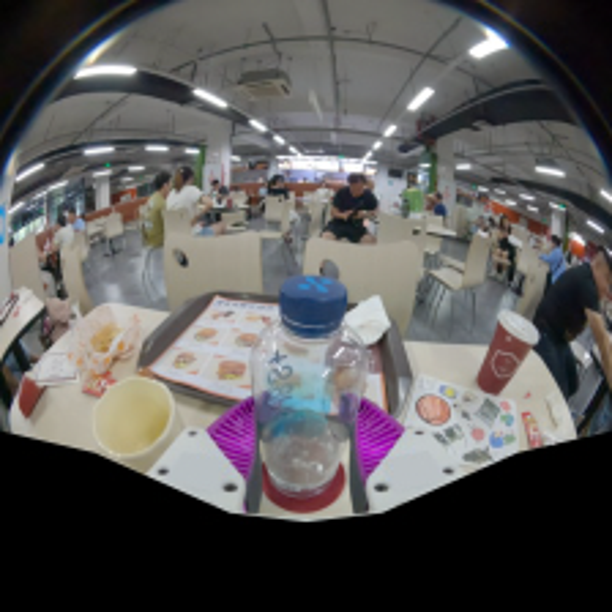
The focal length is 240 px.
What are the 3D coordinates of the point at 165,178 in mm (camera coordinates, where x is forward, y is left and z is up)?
(1965, 1540, 1362)

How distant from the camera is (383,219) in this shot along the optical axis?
4.800 feet

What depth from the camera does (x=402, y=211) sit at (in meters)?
2.015

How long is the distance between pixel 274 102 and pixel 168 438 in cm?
629.2

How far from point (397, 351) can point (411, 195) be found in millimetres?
2163

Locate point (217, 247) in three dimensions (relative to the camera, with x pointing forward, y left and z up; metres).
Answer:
(0.665, 0.270, 0.172)

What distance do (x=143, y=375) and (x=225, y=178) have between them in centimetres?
716.0

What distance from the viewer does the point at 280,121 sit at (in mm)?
5209

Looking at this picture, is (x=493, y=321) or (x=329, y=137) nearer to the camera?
(x=493, y=321)

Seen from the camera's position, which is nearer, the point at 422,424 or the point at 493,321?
the point at 422,424

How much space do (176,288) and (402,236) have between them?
1.390 metres

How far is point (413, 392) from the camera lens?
1.026 ft

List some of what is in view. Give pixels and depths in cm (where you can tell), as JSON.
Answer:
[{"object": "clear plastic water bottle", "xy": [307, 405]}, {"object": "blue cap", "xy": [315, 304], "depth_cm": 8.6}, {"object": "yellow cup", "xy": [132, 416], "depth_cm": 17.6}, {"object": "red cup", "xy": [506, 351], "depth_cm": 25.4}, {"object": "brown tray", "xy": [173, 329], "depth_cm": 39.6}, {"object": "white table", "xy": [58, 416]}]

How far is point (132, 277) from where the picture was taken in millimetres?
2701

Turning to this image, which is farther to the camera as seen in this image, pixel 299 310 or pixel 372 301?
pixel 372 301

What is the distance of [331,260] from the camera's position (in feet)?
2.023

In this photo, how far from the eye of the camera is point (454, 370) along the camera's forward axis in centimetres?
35.2

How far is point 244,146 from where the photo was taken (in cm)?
625.1
